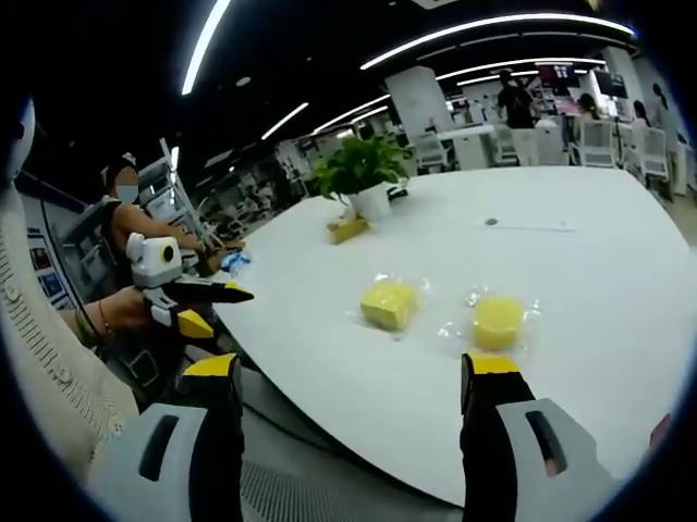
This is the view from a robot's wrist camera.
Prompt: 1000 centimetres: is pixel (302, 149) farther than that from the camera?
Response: no

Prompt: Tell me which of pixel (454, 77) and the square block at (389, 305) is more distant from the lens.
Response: pixel (454, 77)

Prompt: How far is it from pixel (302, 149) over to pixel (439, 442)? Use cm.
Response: approximately 574.5 centimetres

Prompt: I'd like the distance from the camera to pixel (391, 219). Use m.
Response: approximately 0.815 metres

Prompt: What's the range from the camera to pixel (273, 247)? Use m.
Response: approximately 1.107 metres

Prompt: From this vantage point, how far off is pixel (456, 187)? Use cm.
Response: approximately 85.3 centimetres

